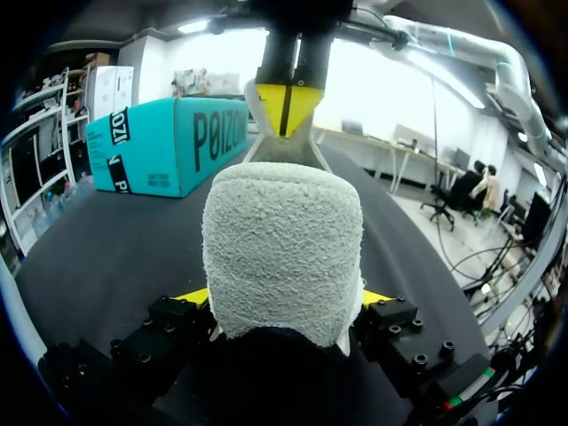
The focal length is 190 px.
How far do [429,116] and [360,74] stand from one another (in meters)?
1.600

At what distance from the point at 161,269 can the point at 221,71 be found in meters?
3.360

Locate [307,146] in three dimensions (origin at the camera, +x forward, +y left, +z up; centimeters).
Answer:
(12.1, -1.5, 4.9)

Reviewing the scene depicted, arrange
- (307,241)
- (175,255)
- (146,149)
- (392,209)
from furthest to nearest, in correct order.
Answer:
(392,209) → (146,149) → (175,255) → (307,241)

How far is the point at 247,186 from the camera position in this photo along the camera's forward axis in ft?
0.188

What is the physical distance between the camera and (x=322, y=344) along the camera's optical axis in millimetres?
61

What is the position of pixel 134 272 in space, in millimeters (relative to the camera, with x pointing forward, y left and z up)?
(135, 149, -53)

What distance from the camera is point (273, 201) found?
0.056m

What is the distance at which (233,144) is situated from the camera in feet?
1.500

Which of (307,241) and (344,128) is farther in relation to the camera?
(344,128)

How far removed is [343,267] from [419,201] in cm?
335.2

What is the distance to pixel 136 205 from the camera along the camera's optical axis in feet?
0.765

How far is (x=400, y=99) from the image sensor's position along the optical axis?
2305 millimetres

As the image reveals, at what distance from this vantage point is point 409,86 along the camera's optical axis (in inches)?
83.84

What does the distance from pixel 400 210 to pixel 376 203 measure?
0.177ft

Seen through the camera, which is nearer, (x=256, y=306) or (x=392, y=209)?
(x=256, y=306)

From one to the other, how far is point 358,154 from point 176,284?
342.6 cm

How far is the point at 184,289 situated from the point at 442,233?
8.821 ft

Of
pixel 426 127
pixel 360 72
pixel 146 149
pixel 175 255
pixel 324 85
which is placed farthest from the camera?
pixel 426 127

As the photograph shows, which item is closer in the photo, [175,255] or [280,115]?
[280,115]

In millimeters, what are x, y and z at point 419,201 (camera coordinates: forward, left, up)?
(2578, -2271, 294)

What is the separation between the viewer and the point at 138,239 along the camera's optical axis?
6.85 inches

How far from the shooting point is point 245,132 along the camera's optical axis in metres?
0.537
